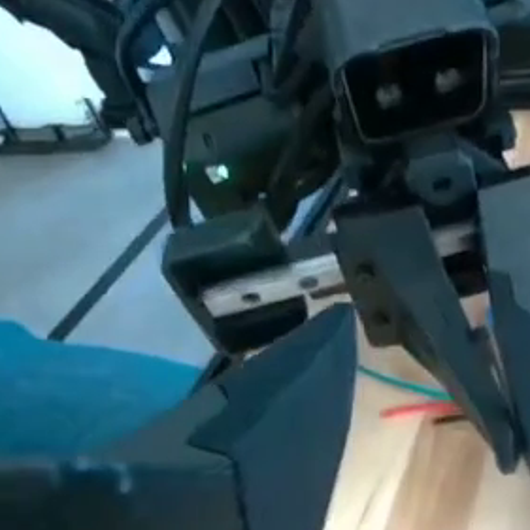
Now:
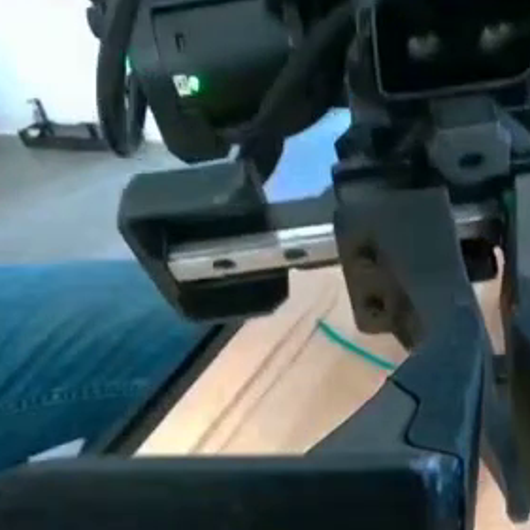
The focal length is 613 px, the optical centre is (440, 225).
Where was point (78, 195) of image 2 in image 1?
[53, 200]
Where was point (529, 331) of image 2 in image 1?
on the gripper
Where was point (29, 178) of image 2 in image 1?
[0, 186]
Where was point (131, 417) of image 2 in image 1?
hidden
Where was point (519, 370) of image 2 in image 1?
on the gripper
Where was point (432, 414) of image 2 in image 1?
on the gripper
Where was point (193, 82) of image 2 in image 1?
moved
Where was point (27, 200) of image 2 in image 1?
[1, 210]
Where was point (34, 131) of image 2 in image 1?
out of view
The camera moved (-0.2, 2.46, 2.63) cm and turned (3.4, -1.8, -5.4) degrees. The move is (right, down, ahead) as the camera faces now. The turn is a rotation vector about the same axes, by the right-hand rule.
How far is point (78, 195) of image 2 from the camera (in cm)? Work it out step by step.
In image 1: (53, 200)
Lens distortion: small
With the camera's turn undone = (53, 200) rotated by (-3.4, 1.8, 5.4) degrees = (83, 202)
Disparity in y = 202 − 195 = 7 px, too small to triangulate
Depth ≈ 224.8 cm
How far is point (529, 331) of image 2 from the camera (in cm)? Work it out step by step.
In image 1: it moves with the camera, so can't triangulate
Depth ≈ 9.1 cm
